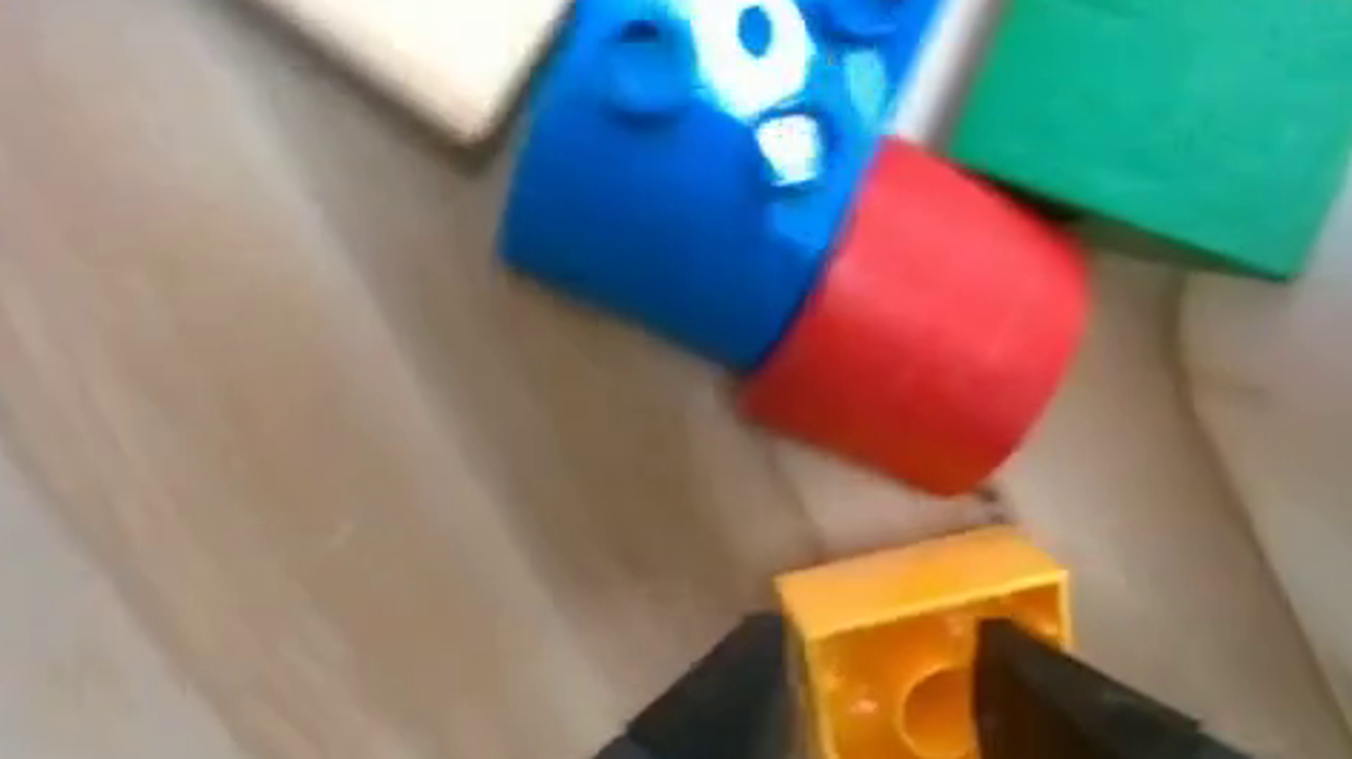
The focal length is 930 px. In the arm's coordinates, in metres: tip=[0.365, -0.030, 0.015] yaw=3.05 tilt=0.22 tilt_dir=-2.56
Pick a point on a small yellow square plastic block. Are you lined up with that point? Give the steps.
Small yellow square plastic block: at (912, 685)
Where the gripper would land: (879, 645)
Gap right in the image ≈ 0.004 m
Gap up in the image ≈ -0.006 m
Image right, in the arm's axes = (cos(yaw), sin(yaw)) = (cos(3.05), sin(3.05)) = (-0.996, 0.091)
Image up, in the arm's axes = (-sin(yaw), cos(yaw)) = (-0.091, -0.996)
Move = gap right × image right + gap up × image up = 0.004 × (-0.996, 0.091) + (-0.006) × (-0.091, -0.996) = (-0.003, 0.006) m
Target = tip + move = (0.365, -0.030) + (-0.003, 0.006) = (0.362, -0.024) m
Distance to move = √((-0.003)² + 0.006²) = 0.007 m
Lined up (within 0.02 m)? 0.007 < 0.02, so yes
